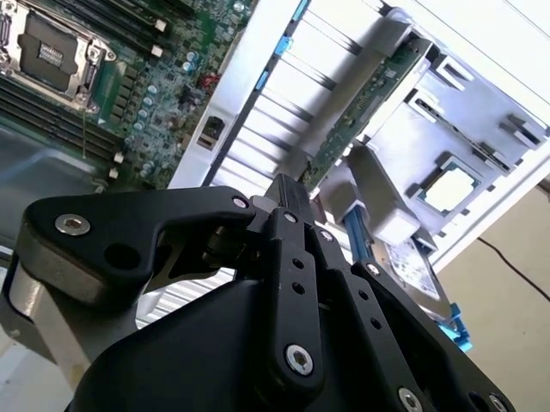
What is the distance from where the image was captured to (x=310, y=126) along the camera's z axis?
14.13 inches

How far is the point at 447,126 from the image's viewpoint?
1.161 feet

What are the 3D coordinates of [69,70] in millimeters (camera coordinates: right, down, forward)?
(-188, -124, 309)

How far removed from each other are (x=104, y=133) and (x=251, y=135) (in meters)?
0.149

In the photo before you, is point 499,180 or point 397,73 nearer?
point 397,73

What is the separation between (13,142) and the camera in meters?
0.329

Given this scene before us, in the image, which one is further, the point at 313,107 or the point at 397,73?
the point at 313,107

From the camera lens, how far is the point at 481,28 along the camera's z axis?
311mm

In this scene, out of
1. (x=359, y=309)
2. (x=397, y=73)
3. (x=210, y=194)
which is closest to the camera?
(x=359, y=309)

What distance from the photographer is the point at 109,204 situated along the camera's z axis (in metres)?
0.080

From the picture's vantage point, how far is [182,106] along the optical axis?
1.074 ft

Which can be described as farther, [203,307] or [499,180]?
[499,180]

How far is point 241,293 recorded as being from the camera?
8.2 cm

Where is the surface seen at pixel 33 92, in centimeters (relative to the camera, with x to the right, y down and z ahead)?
(-23.0, -10.8, 32.1)

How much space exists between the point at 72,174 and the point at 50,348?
324mm

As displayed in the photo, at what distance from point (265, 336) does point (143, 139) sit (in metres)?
0.323

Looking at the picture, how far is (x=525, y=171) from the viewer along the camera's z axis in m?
0.388

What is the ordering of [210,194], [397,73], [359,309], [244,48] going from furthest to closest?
[397,73] → [244,48] → [210,194] → [359,309]

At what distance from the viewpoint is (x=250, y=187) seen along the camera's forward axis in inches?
15.78

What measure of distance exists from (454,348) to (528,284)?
1927 millimetres

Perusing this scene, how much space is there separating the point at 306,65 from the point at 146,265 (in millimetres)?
304

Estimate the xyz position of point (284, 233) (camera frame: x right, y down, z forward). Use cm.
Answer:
(0.3, 0.9, 10.6)

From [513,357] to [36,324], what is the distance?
8.002ft
